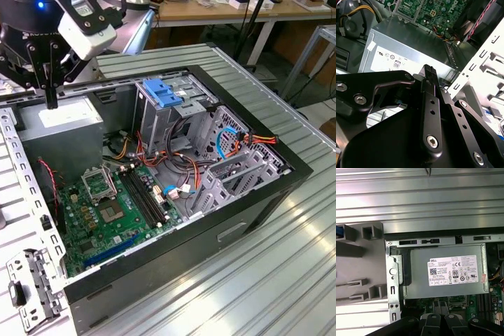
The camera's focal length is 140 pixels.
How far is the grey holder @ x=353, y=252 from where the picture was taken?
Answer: Around 34 cm
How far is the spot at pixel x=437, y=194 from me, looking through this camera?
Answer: Around 38 cm
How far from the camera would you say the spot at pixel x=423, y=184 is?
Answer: Around 39 cm
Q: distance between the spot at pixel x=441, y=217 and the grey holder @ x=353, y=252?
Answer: Around 24 cm
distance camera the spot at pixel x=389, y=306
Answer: Around 20 cm
